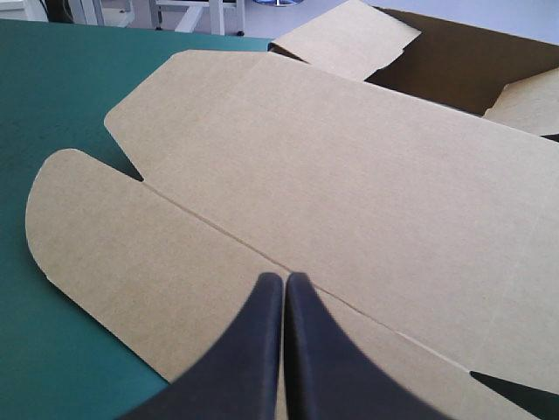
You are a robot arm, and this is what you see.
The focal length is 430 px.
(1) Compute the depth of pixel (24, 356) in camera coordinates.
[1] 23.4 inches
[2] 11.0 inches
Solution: [2]
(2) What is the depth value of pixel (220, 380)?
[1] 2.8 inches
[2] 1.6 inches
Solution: [1]
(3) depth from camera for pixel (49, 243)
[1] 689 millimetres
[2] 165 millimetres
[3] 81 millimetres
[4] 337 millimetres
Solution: [4]
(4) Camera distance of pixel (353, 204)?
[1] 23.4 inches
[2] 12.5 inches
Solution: [2]
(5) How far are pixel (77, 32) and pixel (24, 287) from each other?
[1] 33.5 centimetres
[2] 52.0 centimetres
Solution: [2]
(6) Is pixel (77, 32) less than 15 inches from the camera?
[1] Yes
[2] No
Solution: [2]
